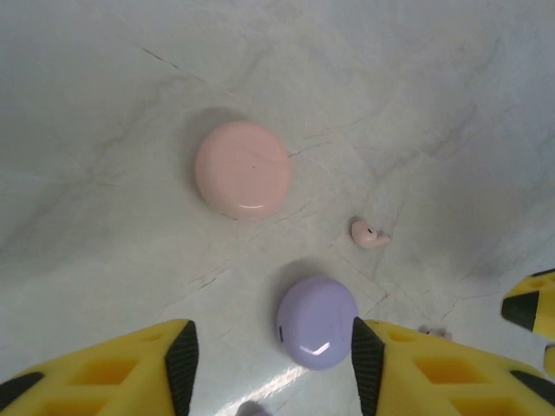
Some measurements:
Looking at the picture, what's the actual width of the pale pink earbud, in inches?

about 0.5 in

How wide is the glossy pale pink rounded case at pixel [241, 164] where the fingers would close on it, in inches?

about 1.9 in

What's the distance from my viewpoint to the purple charging case at pixel [318, 309], in inches?

about 7.0 in

